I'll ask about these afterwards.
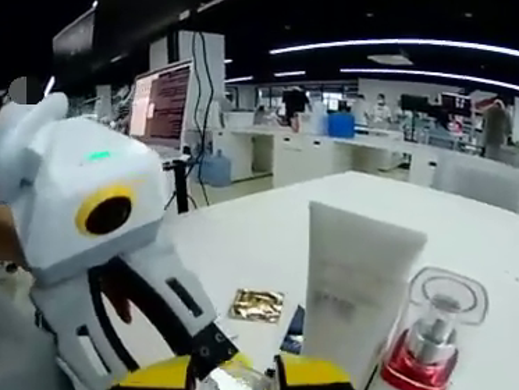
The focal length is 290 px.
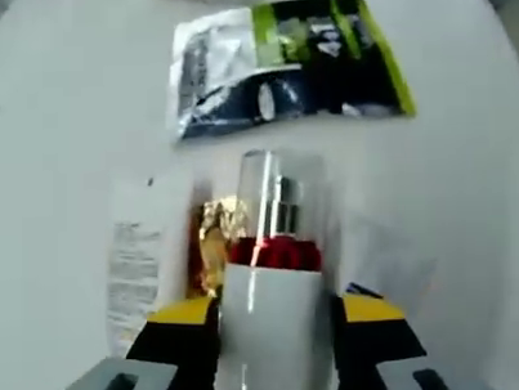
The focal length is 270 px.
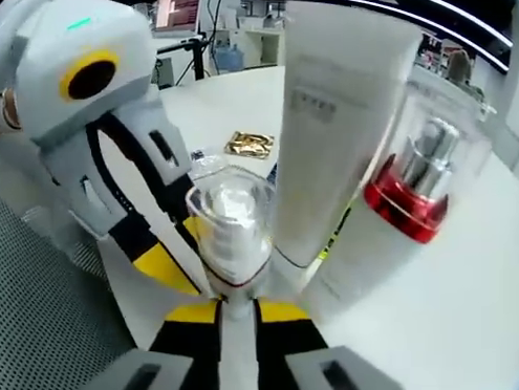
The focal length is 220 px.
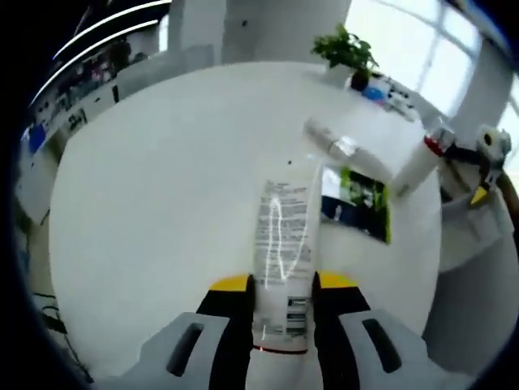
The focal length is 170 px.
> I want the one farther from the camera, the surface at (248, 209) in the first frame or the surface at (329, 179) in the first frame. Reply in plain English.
The surface at (329, 179) in the first frame is the more distant one.
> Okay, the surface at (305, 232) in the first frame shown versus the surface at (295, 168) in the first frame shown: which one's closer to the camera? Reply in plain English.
the surface at (305, 232) in the first frame shown
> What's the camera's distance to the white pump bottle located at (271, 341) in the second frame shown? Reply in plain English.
Maybe 8.8cm.
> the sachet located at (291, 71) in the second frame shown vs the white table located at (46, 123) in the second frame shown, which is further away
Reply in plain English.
That's the white table.
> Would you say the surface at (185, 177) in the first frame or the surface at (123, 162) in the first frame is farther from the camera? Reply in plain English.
The surface at (185, 177) in the first frame is further away.
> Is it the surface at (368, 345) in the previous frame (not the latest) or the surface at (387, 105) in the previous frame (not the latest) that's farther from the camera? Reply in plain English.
the surface at (368, 345) in the previous frame (not the latest)
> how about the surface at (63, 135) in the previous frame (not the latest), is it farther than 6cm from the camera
yes
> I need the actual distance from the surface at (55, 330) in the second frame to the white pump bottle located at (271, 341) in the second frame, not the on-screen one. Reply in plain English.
Best guess: 17.4cm.
